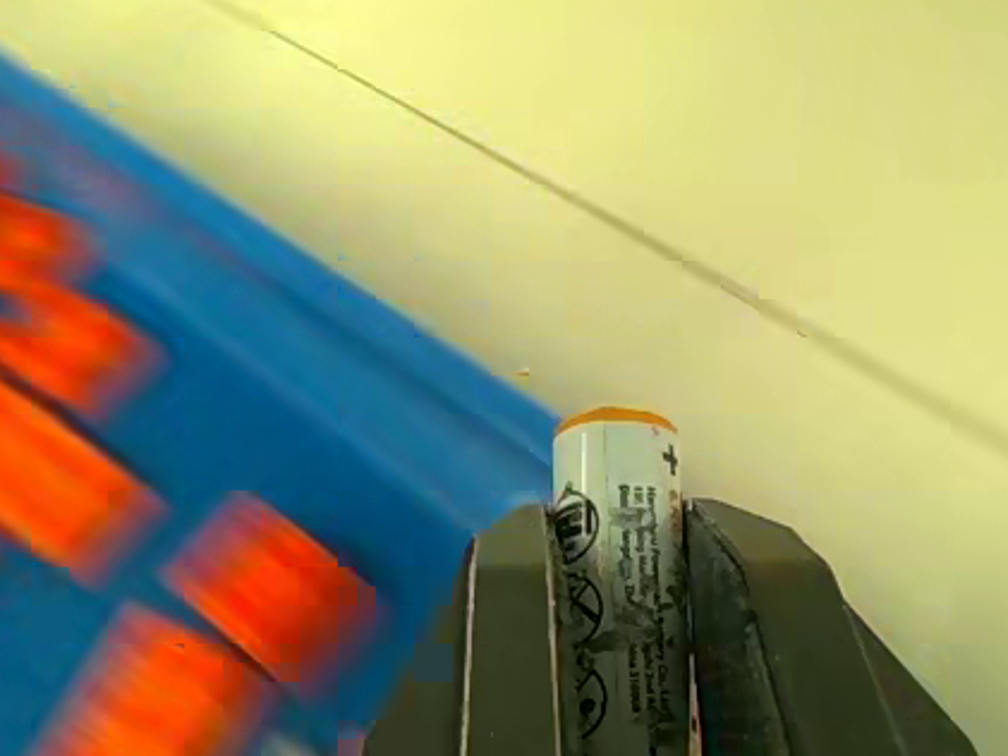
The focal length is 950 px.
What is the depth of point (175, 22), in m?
0.36
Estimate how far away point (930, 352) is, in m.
0.26
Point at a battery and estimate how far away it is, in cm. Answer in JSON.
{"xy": [626, 649], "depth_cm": 8.9}
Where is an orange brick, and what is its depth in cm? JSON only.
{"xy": [254, 572], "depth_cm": 23.1}
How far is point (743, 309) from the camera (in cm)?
27.0
